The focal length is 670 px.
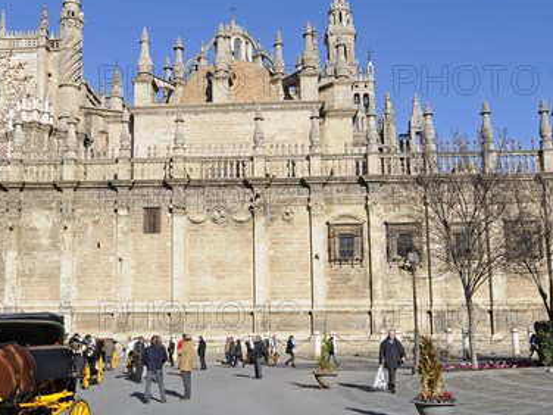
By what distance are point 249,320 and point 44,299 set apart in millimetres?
10291

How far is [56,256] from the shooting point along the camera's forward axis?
33434mm

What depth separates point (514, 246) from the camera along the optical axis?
28.7 metres

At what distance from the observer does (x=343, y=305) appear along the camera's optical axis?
107 ft

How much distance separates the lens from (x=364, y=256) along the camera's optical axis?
33.2 m

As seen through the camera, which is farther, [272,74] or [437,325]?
[272,74]

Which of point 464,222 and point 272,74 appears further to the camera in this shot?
point 272,74

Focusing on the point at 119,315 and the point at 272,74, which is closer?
the point at 119,315

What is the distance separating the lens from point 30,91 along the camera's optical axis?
176 ft

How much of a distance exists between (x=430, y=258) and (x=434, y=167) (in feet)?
14.3

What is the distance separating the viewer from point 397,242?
33332 millimetres

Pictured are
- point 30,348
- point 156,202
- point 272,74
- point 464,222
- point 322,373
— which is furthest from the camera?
point 272,74

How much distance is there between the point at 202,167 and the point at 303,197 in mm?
5525

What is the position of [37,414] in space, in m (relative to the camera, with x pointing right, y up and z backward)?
(-3.09, -2.67, -8.43)

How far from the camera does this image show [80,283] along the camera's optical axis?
33.1 meters

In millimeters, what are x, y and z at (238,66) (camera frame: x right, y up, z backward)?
(-2439, 9056, -43716)

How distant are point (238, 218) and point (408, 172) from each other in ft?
29.0

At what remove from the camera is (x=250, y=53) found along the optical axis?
56516 millimetres

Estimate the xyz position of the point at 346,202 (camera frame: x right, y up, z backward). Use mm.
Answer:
(3490, 248, -33919)

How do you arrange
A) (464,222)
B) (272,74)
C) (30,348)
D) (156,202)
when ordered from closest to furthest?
(30,348) → (464,222) → (156,202) → (272,74)

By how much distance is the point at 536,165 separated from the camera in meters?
34.2

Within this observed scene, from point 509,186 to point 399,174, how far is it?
17.4 feet

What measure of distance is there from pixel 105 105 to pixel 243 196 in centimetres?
3267
